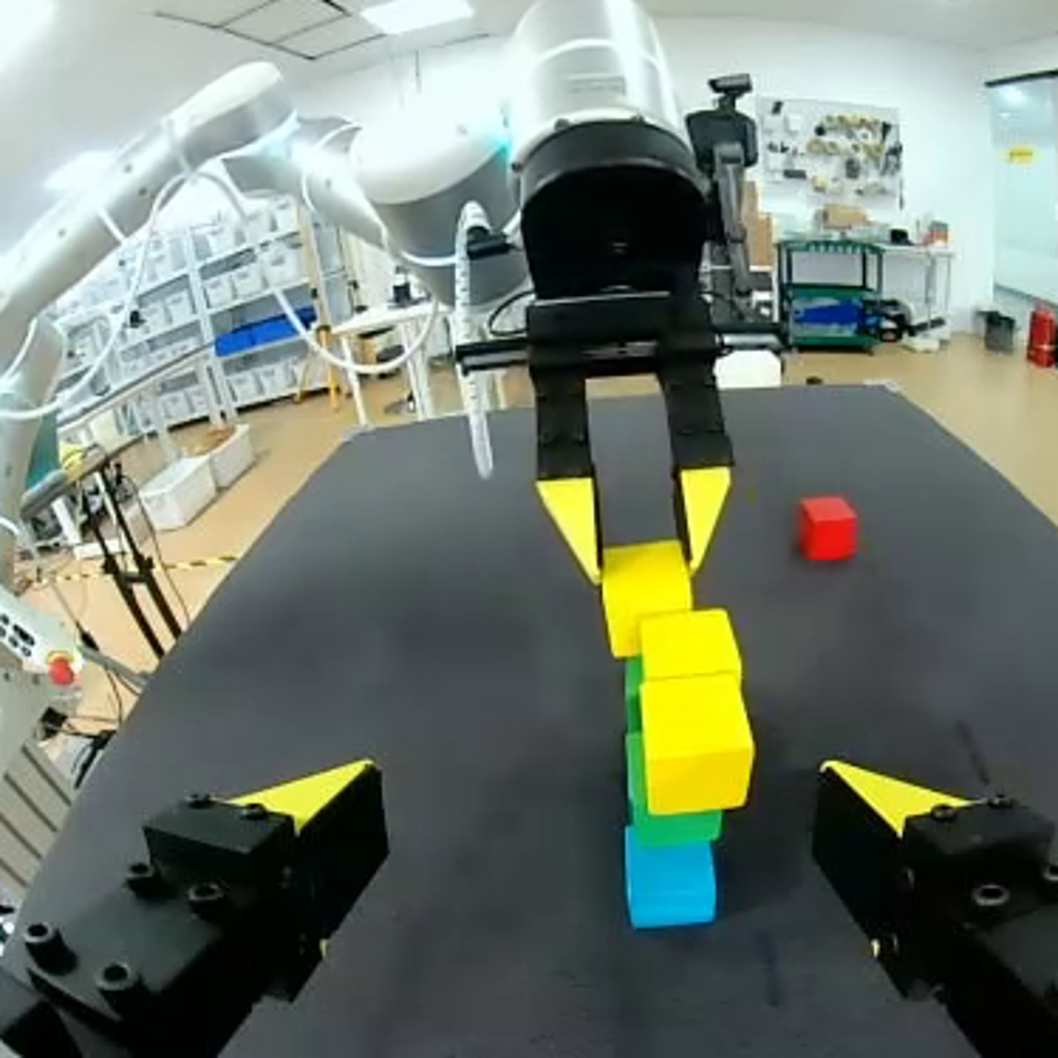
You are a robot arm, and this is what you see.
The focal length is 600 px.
Considering only the vertical axis of the image, is the red cube at x=824, y=519 down or up from the yellow cube at x=694, y=717?
Answer: up
Going by the image alone, is the green cube at x=654, y=830 on the right or the left of the red cube at x=824, y=519?
Answer: left
So to get the green cube at x=654, y=830 to the red cube at x=824, y=519, are we moving it closer to the camera or farther from the camera?
Answer: farther
For grasp planning: is the width of the yellow cube at x=694, y=717 more than 1cm? Return a boolean.
Answer: true
What camera-frame translation would place the green cube at x=654, y=830 exactly where the yellow cube at x=694, y=717 is (left/right, up/down, forward/back)? Give it in cm. Roughly is fine.
Answer: right 1cm; up 5cm; back 2cm
